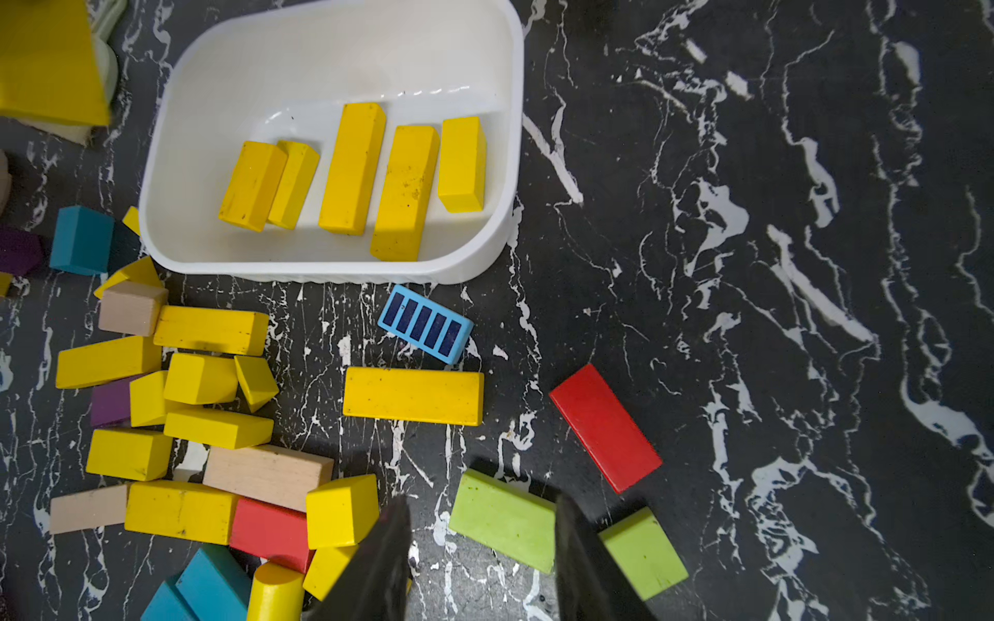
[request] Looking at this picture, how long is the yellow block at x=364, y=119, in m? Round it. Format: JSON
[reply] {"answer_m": 0.09}
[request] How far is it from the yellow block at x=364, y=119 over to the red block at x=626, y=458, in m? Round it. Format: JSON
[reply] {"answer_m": 0.27}
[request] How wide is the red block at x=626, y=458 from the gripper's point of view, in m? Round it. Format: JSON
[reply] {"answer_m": 0.03}
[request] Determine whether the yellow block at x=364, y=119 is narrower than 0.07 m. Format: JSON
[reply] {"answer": true}
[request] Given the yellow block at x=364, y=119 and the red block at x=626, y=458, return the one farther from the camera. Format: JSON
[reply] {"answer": "yellow block"}
